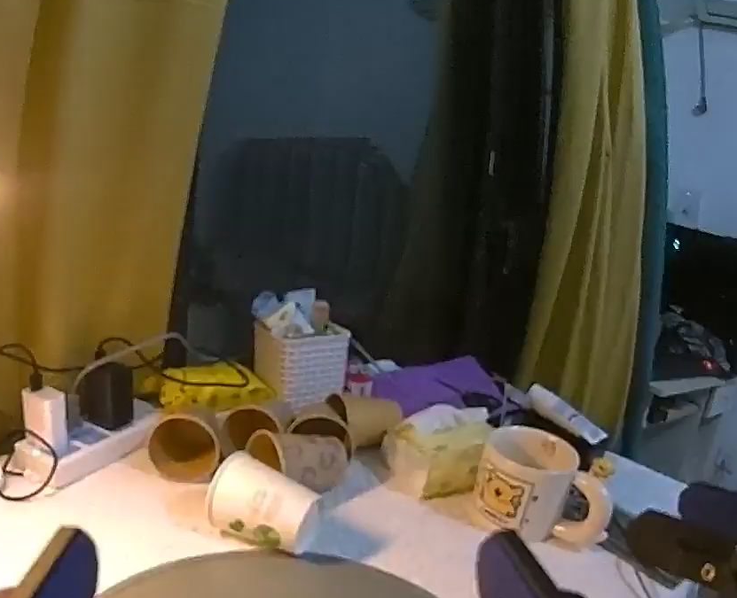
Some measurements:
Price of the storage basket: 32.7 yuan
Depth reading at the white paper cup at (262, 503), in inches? ~15.6 inches.
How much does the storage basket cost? The storage basket costs 32.7 yuan.
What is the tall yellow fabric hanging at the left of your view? A curtain
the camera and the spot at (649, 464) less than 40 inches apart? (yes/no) No.
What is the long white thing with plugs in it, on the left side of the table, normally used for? Powering several electrical devices
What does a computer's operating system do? It manages the computer's hardware and lets other programs run on it.
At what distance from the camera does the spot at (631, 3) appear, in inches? ~45.0 inches.
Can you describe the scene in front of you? I see a cluttered white table with several paper cups lying on their sides, a mug, a pack of tissues, a woven-look basket and a power strip with chargers plugged in. Behind it, yellow curtains hang on either side of a dark window. Parts of a gripper show along the bottom of the view.
